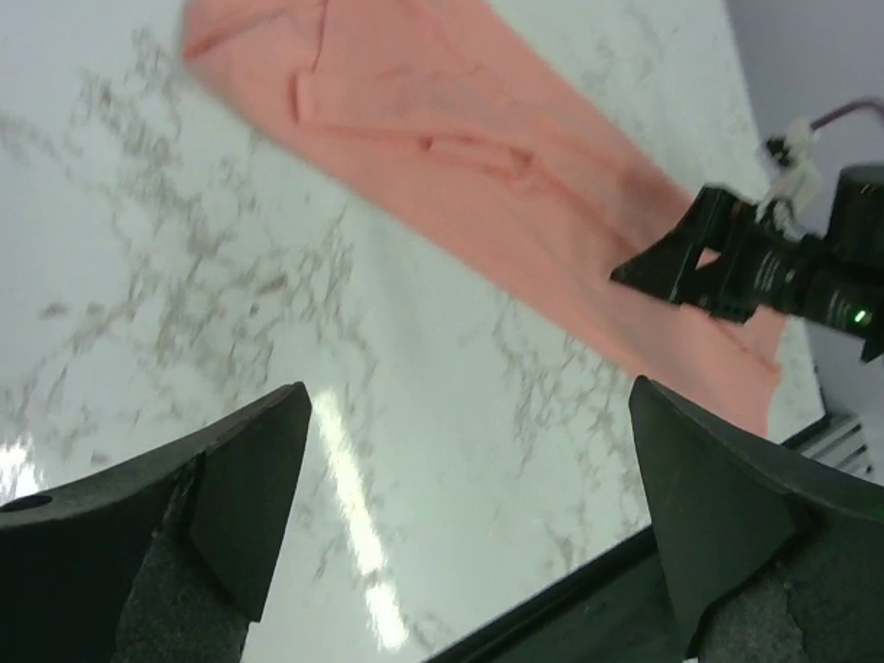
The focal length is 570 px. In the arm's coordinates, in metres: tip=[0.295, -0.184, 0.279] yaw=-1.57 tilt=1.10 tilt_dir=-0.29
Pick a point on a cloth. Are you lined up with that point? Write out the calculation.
Cloth: at (388, 77)
Spot straight below the gripper: (275, 403)
Error right in the picture ≈ 0.076 m
Error up in the picture ≈ 0.261 m
Picture right, in the arm's axes = (cos(yaw), sin(yaw)) = (cos(-1.57), sin(-1.57)) = (0.001, -1.000)
Picture up, in the arm's axes = (-sin(yaw), cos(yaw)) = (1.000, 0.001)
Move = error right · picture right + error up · picture up = 0.076 · (0.001, -1.000) + 0.261 · (1.000, 0.001) = (0.261, -0.076) m
New position = tip + move = (0.295, -0.184) + (0.261, -0.076) = (0.556, -0.260) m
Distance to move = √(0.261² + (-0.076)²) = 0.272 m
Lined up (within 0.02 m)? 0.272 ≥ 0.02, so no
